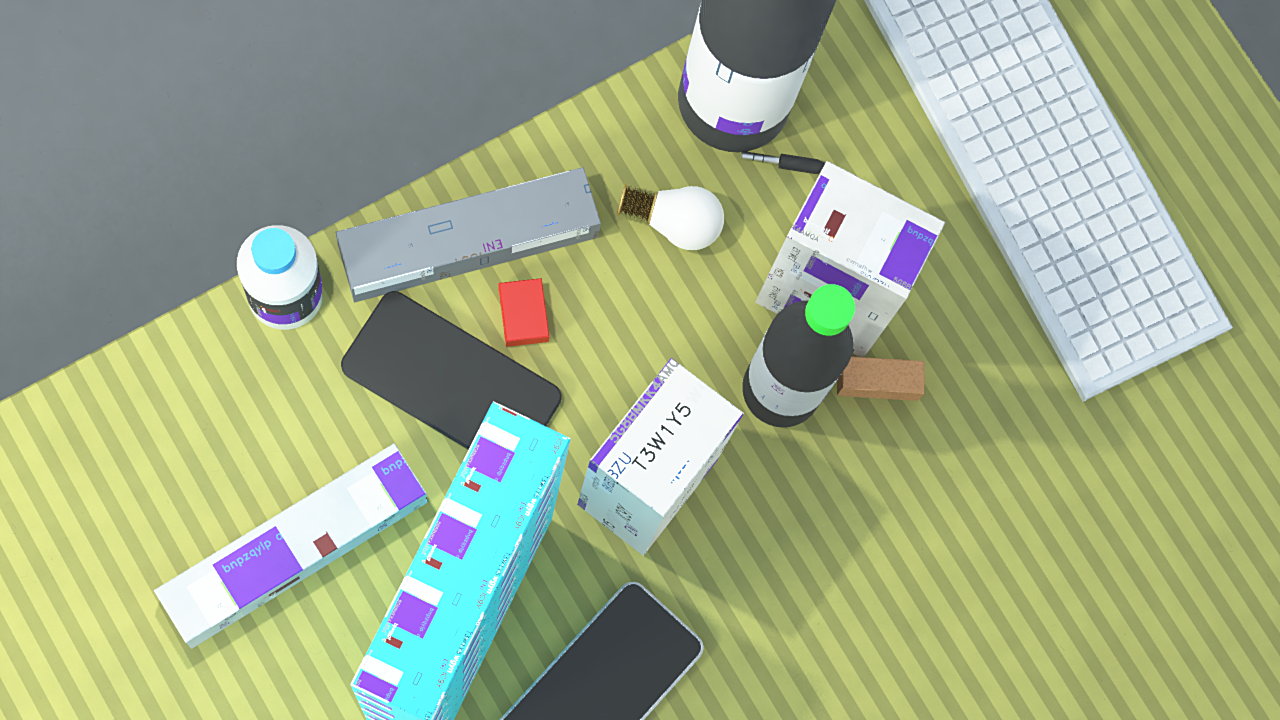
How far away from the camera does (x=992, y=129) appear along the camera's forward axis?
1716mm

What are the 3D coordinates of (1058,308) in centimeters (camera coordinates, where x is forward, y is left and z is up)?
(168.1, -31.6, 3.9)

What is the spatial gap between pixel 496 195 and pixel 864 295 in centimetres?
29.0

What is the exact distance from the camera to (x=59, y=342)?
7.678 ft

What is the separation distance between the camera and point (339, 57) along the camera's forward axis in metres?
2.44

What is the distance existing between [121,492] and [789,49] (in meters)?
0.57

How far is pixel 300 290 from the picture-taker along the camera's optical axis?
157.2 cm

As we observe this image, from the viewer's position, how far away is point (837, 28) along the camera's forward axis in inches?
68.54

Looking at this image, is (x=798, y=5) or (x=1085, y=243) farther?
(x=1085, y=243)

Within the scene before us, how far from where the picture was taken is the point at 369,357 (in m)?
1.64

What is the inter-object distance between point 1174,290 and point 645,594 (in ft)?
1.53

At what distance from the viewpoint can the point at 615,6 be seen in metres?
2.48

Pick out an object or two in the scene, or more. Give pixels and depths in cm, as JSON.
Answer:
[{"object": "box", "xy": [882, 379], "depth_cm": 164.9}, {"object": "bulb", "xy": [677, 214], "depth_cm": 164.8}]

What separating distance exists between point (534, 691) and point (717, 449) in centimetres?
23.3

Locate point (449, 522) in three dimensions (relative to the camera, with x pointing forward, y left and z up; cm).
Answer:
(133.3, 11.4, -9.7)

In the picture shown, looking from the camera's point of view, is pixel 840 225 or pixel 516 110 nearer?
pixel 840 225

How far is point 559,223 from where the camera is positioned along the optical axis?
5.396 feet

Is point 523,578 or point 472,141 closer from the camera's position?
point 523,578
